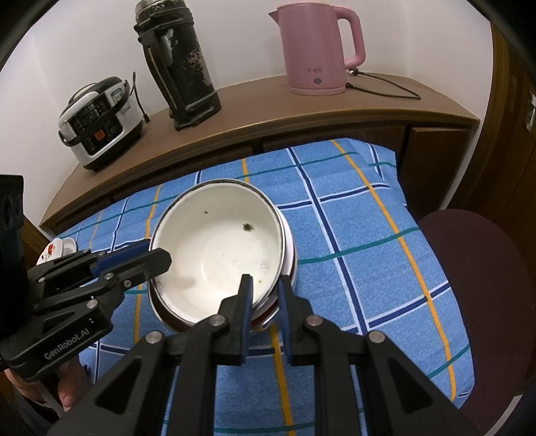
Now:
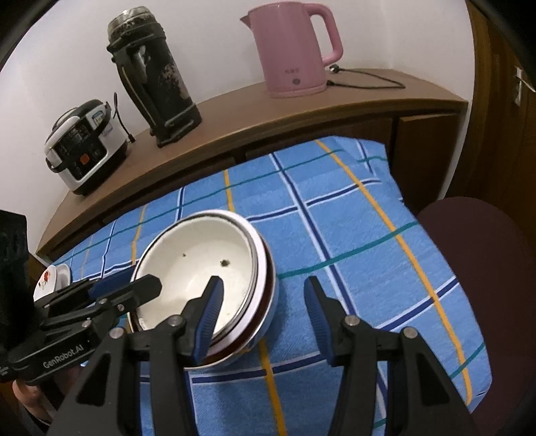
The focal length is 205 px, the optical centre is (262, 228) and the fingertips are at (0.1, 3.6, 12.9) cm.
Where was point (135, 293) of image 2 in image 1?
[145, 268]
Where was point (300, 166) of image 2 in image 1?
[316, 163]
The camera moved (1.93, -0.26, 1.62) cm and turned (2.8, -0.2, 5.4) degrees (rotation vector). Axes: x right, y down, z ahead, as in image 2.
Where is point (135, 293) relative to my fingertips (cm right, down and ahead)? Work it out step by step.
Same point in image 1: (145, 268)
Lens distortion: too large to triangulate
Depth ≈ 12.3 cm
Right of the camera ≈ -9.2 cm
Down from the camera ≈ 4.7 cm
From the fingertips = (right, down, depth) - fingertips = (-9.2, 4.7, 12.3) - (0.1, 3.6, 12.9) = (-9.3, 1.1, -0.6) cm
Would the fingertips close on that exact spot? no
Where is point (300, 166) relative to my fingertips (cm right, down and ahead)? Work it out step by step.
Same point in image 1: (316, 163)
Lens distortion: too large to triangulate
Depth ≈ 28.1 cm
Right of the camera ≈ 5.5 cm
Down from the camera ≈ -8.9 cm
From the fingertips = (right, down, depth) - fingertips = (5.5, -8.9, 28.1) - (0.1, 3.6, 12.9) = (5.4, -12.5, 15.2) cm
Would the fingertips close on that exact spot? no
